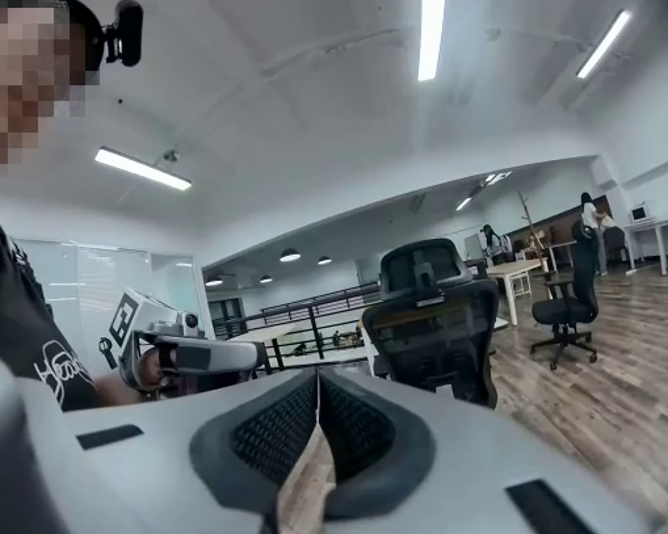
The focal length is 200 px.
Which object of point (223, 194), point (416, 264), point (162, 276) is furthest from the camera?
point (223, 194)

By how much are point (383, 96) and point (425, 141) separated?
3.133 feet

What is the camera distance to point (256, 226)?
127.86 inches

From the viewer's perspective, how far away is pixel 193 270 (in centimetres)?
322.7

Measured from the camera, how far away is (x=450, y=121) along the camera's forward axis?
2603 millimetres

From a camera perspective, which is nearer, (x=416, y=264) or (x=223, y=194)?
(x=416, y=264)

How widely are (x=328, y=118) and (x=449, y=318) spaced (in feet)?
11.026

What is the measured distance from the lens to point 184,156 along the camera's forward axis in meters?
2.367

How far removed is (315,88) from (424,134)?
1.796m

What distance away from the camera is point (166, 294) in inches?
104.68

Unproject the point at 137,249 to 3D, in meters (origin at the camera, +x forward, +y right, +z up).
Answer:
(2.219, -2.991, 0.275)

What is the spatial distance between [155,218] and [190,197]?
81.2 centimetres

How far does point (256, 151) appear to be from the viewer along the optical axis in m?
2.906

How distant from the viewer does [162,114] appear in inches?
64.15

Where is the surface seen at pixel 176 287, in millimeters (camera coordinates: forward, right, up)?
(2867, -2745, -363)

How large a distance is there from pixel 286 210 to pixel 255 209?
66.2cm

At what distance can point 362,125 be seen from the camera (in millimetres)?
2921

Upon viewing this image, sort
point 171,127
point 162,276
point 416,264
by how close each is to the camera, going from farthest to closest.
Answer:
1. point 162,276
2. point 171,127
3. point 416,264

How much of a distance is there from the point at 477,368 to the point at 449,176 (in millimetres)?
2751

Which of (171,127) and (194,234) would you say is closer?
(171,127)

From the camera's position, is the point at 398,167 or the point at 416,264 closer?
the point at 416,264

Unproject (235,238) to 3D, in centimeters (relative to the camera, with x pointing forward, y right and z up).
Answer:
(333.2, -178.2, 53.2)

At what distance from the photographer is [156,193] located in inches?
101.16
